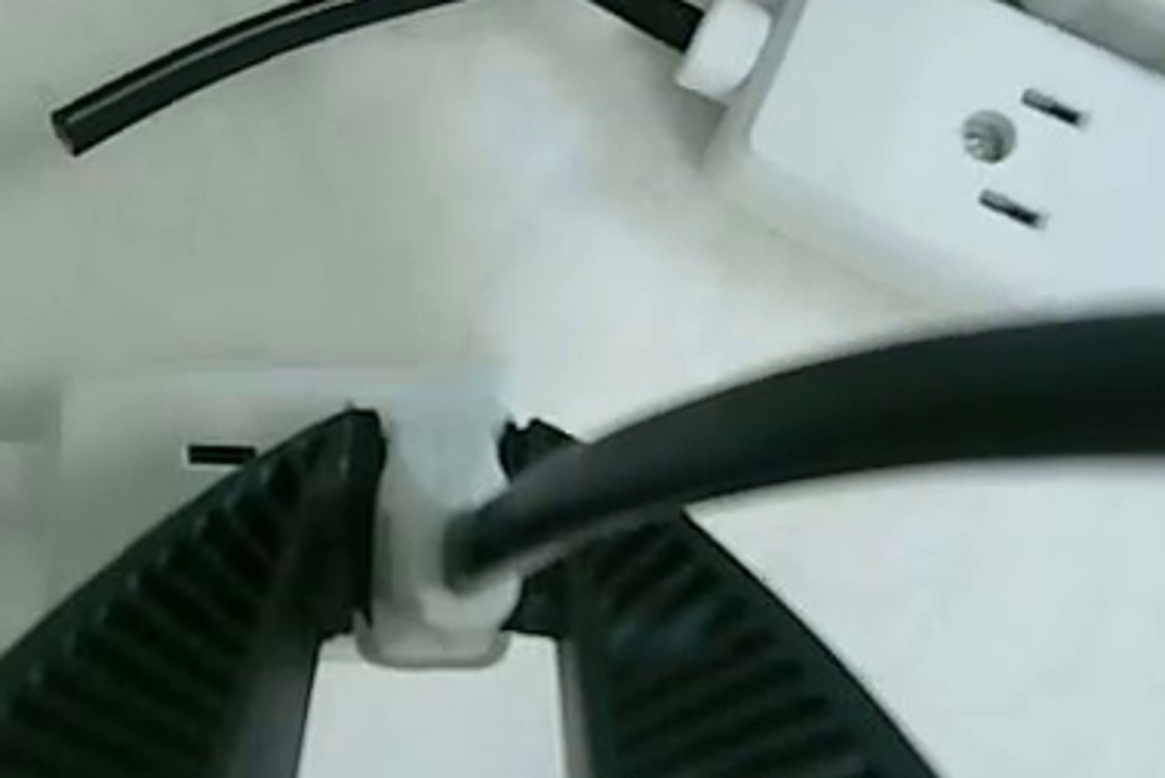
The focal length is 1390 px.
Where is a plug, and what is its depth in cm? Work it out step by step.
Position in the image: (920, 130)
Endpoints: (886, 278), (1009, 7)
Apparent span = sqrt((1009 - 886)^2 + (278 - 7)^2) = 298 px
Physical span ≈ 3.0 cm
Depth = focal length * physical span / apparent span = 1390 * 3.0 / 298 = 14.0 cm
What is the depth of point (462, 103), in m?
0.157
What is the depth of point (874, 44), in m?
0.141
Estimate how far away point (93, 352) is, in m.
0.153
